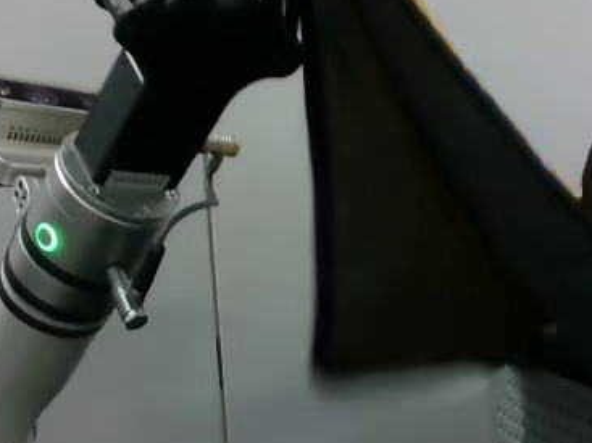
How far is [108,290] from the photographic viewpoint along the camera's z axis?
462mm

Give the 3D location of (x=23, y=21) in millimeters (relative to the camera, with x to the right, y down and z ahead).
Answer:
(-210, -154, 773)

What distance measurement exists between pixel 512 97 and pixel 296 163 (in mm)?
198

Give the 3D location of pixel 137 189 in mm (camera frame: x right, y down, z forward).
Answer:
(-69, -14, 432)

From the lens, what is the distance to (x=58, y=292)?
45.6 centimetres

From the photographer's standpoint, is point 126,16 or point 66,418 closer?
point 126,16

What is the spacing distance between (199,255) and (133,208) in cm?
37.1

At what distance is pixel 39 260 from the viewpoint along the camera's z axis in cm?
45.0

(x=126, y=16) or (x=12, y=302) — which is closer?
(x=126, y=16)

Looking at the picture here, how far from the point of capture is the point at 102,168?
0.422 m

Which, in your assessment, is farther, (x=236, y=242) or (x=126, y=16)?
(x=236, y=242)

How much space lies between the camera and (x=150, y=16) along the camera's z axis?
1.250 feet

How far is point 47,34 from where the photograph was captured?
77.7 centimetres

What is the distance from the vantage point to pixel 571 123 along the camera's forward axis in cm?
85.9

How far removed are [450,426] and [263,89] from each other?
333mm

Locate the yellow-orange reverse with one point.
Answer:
(428,210)

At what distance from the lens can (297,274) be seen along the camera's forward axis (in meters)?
0.821

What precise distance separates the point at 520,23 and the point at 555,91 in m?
0.066
